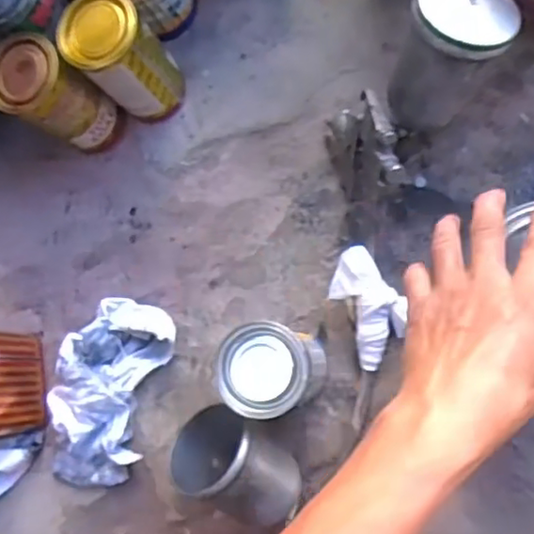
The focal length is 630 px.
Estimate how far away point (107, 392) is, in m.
0.615
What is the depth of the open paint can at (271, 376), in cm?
56.0
